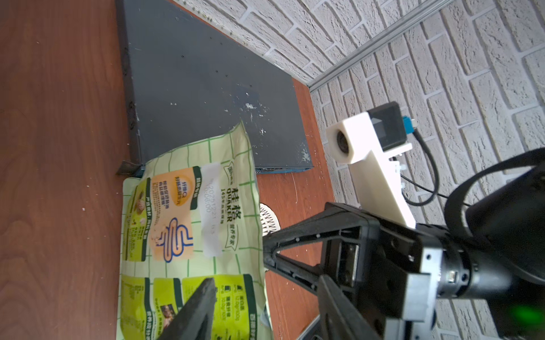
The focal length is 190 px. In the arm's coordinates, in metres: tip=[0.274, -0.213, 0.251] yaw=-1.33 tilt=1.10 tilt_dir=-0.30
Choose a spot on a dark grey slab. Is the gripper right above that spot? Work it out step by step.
Dark grey slab: pixel (199, 83)
Going straight down, the gripper lands at: (197, 276)
Error right in the image ≈ 0.017 m
Error up in the image ≈ 0.283 m
Image right, in the arm's axes = (cos(yaw), sin(yaw)) = (cos(-1.33), sin(-1.33)) = (0.238, -0.971)
Image up, in the arm's axes = (-sin(yaw), cos(yaw)) = (0.971, 0.238)
Move = error right × image right + error up × image up = 0.017 × (0.238, -0.971) + 0.283 × (0.971, 0.238) = (0.279, 0.051) m
Target = tip + move = (0.274, -0.213) + (0.279, 0.051) = (0.553, -0.162) m
Distance to move = √(0.279² + 0.051²) = 0.284 m
Lined up (within 0.02 m)? 0.284 ≥ 0.02, so no
